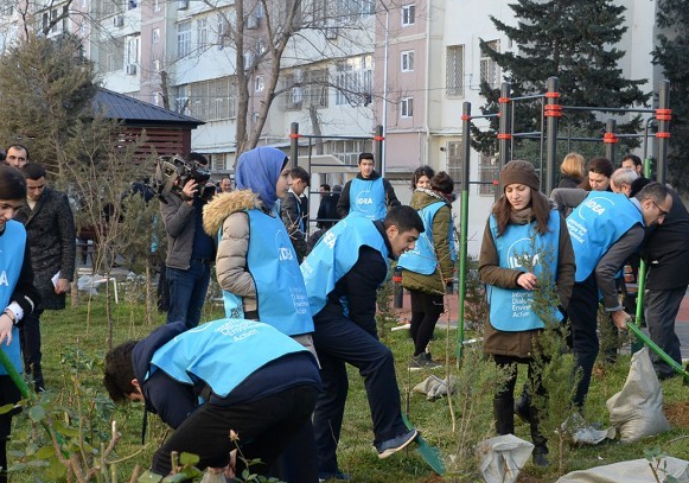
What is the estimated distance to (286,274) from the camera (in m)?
6.08

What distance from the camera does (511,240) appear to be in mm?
7014

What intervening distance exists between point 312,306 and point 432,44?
30361mm

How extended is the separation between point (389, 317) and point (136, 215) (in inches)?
137

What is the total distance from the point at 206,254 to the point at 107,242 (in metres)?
2.32

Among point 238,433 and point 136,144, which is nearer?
point 238,433

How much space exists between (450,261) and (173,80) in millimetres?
40903

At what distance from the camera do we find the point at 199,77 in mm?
48769

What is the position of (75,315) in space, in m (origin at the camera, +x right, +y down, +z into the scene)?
(-3.19, 0.87, 14.89)

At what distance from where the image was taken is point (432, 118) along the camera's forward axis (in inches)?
1430

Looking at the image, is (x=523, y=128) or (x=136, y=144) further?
(x=523, y=128)

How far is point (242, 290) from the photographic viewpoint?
6.00 metres

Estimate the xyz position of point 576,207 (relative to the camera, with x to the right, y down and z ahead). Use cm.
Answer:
(163, -24, 878)

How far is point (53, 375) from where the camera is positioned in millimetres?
9770

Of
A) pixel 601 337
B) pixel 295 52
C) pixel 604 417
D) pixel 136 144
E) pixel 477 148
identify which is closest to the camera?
pixel 604 417

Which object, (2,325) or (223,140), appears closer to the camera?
(2,325)

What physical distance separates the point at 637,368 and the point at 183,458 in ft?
17.8

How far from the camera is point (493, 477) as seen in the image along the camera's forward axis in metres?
5.88

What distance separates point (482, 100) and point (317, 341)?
29244 millimetres

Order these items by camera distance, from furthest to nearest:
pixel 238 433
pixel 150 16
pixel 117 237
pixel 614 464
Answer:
pixel 150 16 → pixel 117 237 → pixel 614 464 → pixel 238 433

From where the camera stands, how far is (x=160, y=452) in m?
4.40

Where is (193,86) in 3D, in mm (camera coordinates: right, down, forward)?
(-5952, -6141, 49774)

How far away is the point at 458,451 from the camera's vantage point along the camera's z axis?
18.9ft
